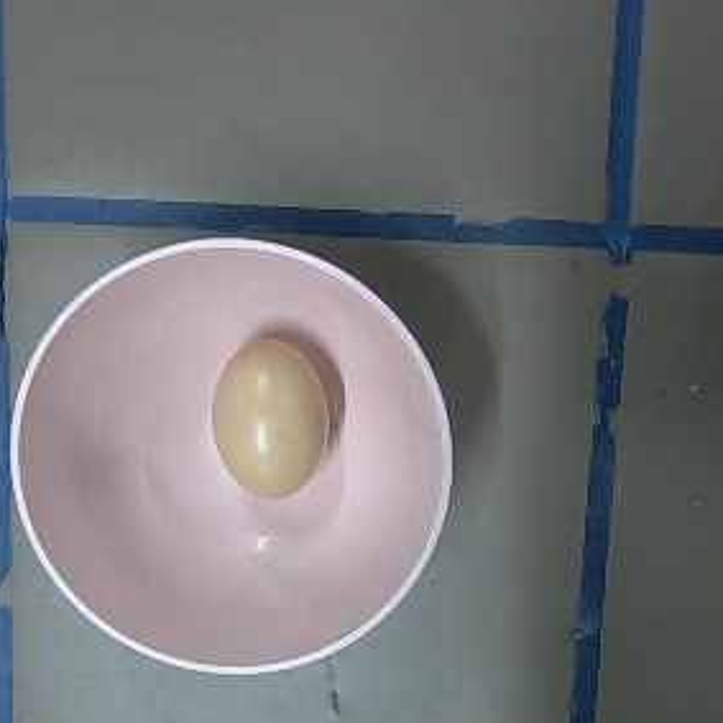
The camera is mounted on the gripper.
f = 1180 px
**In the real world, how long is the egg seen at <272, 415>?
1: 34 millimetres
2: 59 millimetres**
2

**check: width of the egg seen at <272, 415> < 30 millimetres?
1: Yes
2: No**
2

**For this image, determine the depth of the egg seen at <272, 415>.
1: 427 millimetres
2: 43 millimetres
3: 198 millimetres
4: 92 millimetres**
1

